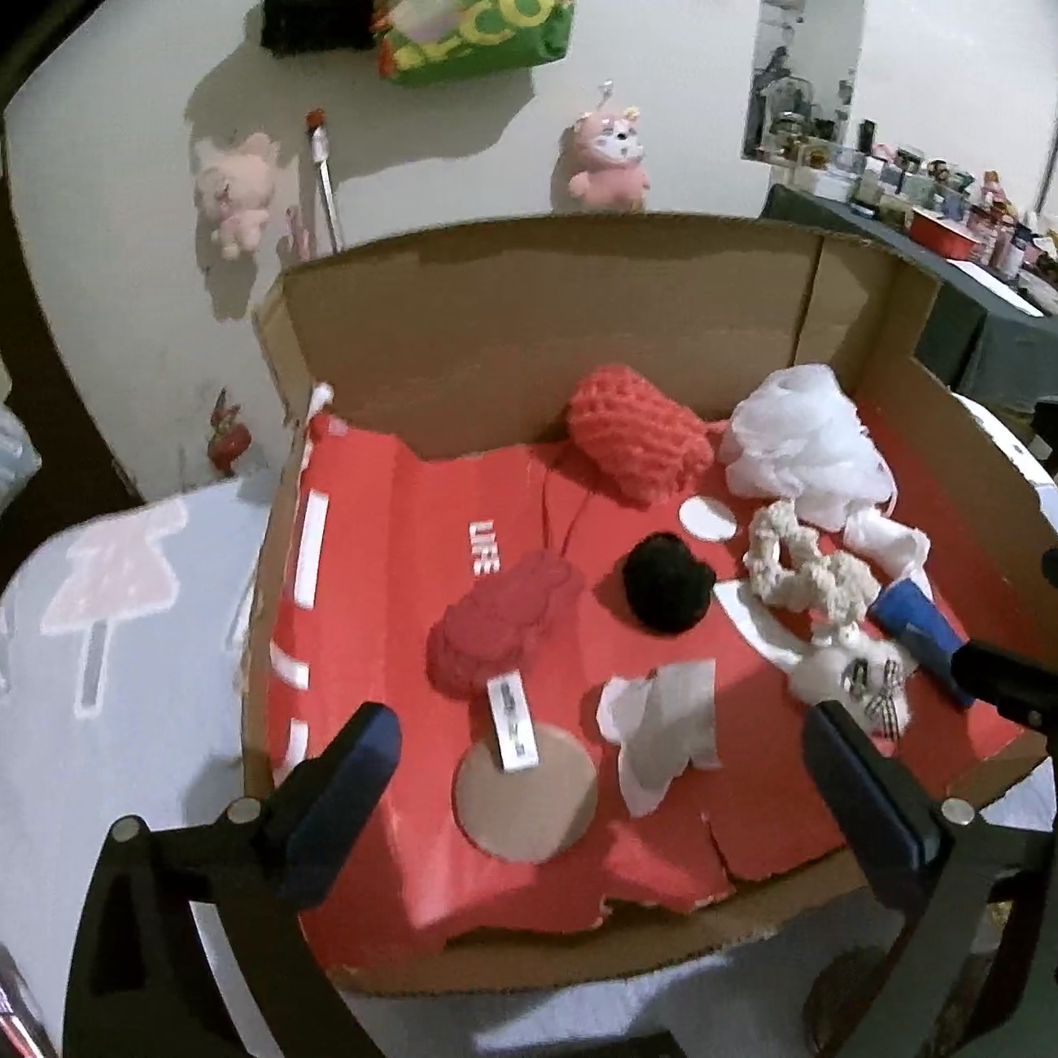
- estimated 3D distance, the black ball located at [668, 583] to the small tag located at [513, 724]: 0.082 m
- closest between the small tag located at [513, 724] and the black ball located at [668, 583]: the small tag
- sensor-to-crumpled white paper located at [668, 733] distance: 0.177 m
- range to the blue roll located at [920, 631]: 0.207 m
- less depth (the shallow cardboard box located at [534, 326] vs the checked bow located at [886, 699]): the checked bow
